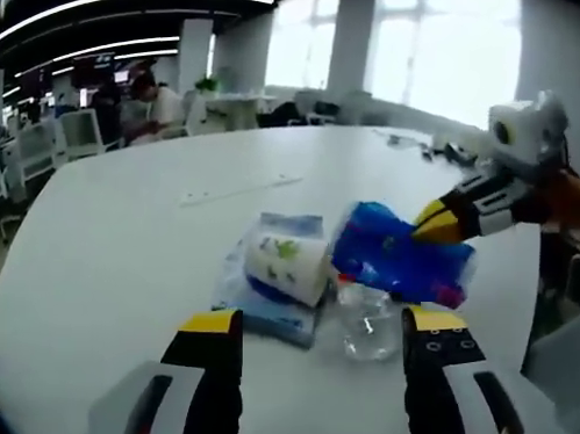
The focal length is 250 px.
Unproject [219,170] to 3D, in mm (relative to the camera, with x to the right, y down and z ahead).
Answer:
(-187, -121, 620)

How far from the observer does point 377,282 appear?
0.20 metres

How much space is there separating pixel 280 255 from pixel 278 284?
0.03m

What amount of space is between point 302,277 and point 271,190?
0.32 meters

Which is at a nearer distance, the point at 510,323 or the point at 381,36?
the point at 510,323

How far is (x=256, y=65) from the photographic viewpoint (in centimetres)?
432.6

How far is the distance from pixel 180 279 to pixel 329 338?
195 mm

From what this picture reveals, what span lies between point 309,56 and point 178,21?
3.56 meters

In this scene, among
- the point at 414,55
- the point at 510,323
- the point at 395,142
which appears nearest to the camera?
the point at 510,323

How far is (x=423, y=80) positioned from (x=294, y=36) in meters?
2.44

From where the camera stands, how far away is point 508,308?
0.789 ft

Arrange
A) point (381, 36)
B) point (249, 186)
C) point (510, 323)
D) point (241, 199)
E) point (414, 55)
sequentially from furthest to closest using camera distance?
1. point (381, 36)
2. point (414, 55)
3. point (249, 186)
4. point (241, 199)
5. point (510, 323)

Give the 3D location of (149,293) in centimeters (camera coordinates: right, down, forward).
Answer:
(-17.7, 9.5, 26.2)

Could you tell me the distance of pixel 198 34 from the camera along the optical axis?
4196mm

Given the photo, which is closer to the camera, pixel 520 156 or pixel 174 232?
pixel 520 156

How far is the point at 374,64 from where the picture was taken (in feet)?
7.84

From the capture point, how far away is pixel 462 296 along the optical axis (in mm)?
176

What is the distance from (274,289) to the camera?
0.27 meters

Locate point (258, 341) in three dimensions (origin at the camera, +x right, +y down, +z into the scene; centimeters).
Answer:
(-3.4, 12.6, 22.6)

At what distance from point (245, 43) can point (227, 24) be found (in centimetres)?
135.3

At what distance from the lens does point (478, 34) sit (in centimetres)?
129.8

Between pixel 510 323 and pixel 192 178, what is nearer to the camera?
pixel 510 323

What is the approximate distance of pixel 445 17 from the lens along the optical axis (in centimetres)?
148.0
